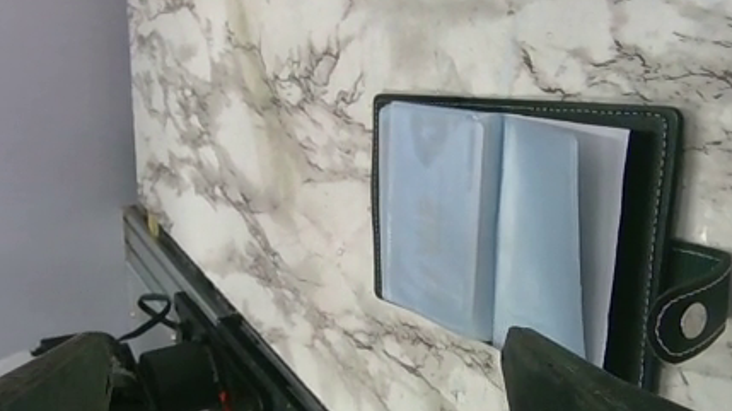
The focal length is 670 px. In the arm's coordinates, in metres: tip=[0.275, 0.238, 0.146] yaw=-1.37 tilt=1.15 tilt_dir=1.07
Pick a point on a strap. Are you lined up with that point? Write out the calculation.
Strap: pixel (690, 314)
Spot straight below the gripper: (648, 265)
Gap right in the image ≈ 0.026 m
Gap up in the image ≈ -0.005 m
Image right, in the arm's axes = (cos(yaw), sin(yaw)) = (cos(-1.37), sin(-1.37)) = (0.199, -0.980)
Image up, in the arm's axes = (-sin(yaw), cos(yaw)) = (0.980, 0.199)
Move = gap right × image right + gap up × image up = 0.026 × (0.199, -0.980) + (-0.005) × (0.980, 0.199) = (0.000, -0.026) m
New position = tip + move = (0.275, 0.238) + (0.000, -0.026) = (0.275, 0.212) m
Distance to move = √(0.000² + (-0.026)²) = 0.026 m
Lined up (within 0.02 m)? 0.026 ≥ 0.02, so no
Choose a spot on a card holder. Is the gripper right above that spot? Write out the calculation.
Card holder: pixel (656, 335)
Spot straight below the gripper: (648, 265)
Gap right in the image ≈ 0.022 m
Gap up in the image ≈ -0.011 m
Image right, in the arm's axes = (cos(yaw), sin(yaw)) = (cos(-1.37), sin(-1.37)) = (0.199, -0.980)
Image up, in the arm's axes = (-sin(yaw), cos(yaw)) = (0.980, 0.199)
Move = gap right × image right + gap up × image up = 0.022 × (0.199, -0.980) + (-0.011) × (0.980, 0.199) = (-0.006, -0.024) m
New position = tip + move = (0.275, 0.238) + (-0.006, -0.024) = (0.269, 0.214) m
Distance to move = √((-0.006)² + (-0.024)²) = 0.025 m
Lined up (within 0.02 m)? 0.025 ≥ 0.02, so no
